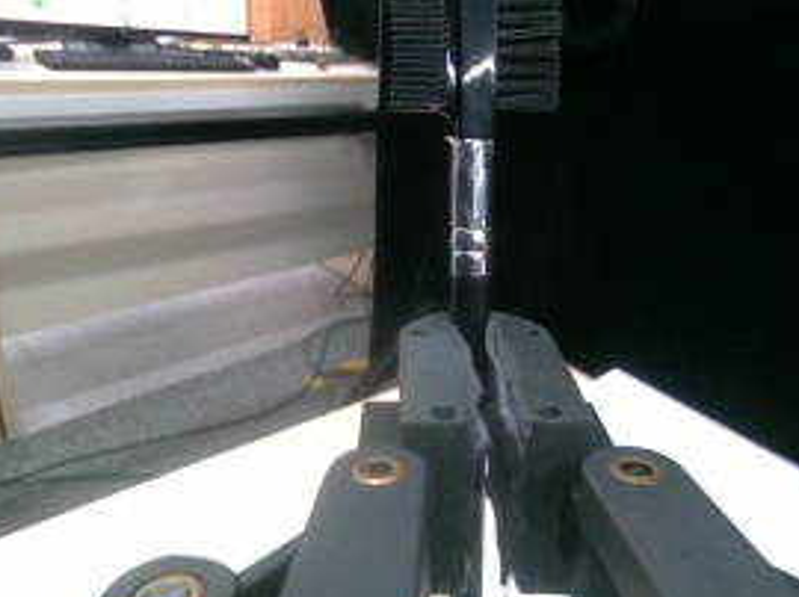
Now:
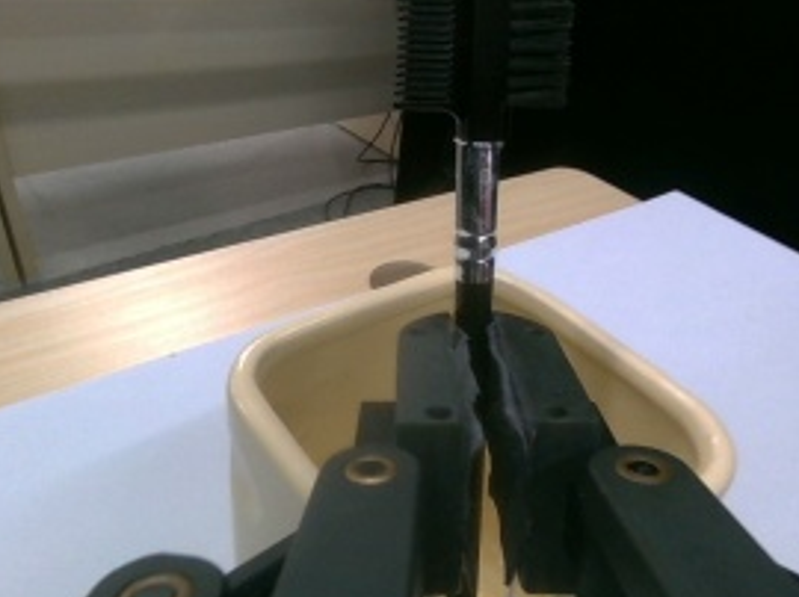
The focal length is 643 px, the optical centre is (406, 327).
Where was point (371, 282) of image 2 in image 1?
hidden
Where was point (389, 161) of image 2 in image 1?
[364, 293]
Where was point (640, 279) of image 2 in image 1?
hidden
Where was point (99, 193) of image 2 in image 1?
[83, 344]
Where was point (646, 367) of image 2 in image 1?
out of view
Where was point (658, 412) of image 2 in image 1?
out of view
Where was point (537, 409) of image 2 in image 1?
on the gripper
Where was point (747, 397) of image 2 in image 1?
out of view
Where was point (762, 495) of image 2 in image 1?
out of view
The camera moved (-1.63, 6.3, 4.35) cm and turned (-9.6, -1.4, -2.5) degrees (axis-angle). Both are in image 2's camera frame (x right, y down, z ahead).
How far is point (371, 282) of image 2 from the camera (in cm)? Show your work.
In image 1: hidden, so can't triangulate
Estimated depth ≈ 37.6 cm
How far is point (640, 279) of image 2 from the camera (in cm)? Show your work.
In image 1: hidden, so can't triangulate
Estimated depth ≈ 38.2 cm
